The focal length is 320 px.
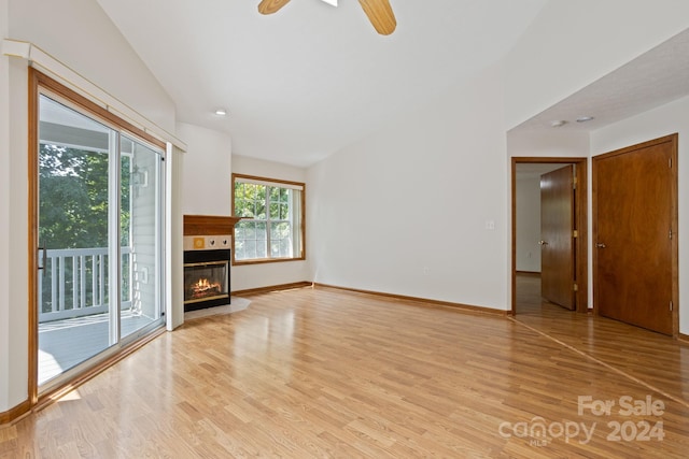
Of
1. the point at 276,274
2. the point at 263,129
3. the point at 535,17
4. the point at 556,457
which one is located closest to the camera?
the point at 556,457

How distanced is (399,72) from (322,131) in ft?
5.83

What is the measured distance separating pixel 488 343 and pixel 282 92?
3789 mm

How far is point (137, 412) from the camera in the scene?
201 cm

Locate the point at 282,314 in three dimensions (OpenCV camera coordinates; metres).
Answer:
(-0.86, 1.19, 4.52)

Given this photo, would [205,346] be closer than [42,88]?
No

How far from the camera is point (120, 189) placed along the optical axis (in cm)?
296

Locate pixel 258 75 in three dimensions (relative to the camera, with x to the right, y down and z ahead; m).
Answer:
(-0.99, -1.78, 3.74)

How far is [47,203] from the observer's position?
2.36m

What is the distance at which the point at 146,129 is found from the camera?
320 cm

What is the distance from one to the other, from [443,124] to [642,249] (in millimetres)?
2899

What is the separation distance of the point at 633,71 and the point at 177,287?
4.94 metres

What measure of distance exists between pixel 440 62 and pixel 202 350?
4.22 meters

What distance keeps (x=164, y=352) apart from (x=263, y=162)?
4033 mm

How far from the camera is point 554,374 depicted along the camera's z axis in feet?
8.27

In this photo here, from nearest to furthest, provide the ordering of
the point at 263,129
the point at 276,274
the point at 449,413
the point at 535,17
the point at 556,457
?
the point at 556,457, the point at 449,413, the point at 535,17, the point at 263,129, the point at 276,274

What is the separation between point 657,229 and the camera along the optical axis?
141 inches

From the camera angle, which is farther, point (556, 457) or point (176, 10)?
point (176, 10)

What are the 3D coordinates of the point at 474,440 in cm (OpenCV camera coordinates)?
(69, 112, 172)

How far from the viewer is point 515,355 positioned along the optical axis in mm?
2941

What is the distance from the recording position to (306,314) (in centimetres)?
452

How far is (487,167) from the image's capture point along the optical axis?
4441 mm

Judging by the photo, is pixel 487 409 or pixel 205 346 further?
pixel 205 346
